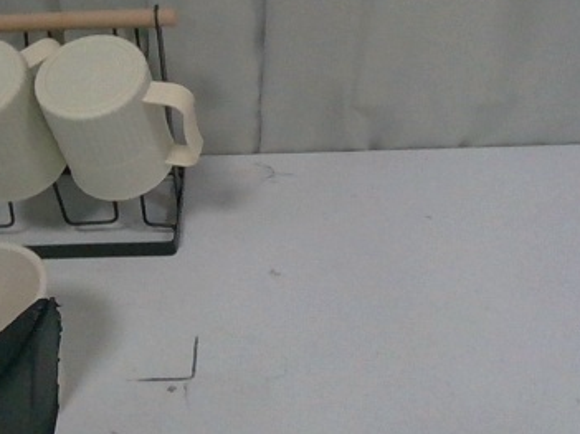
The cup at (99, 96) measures 9 cm across.
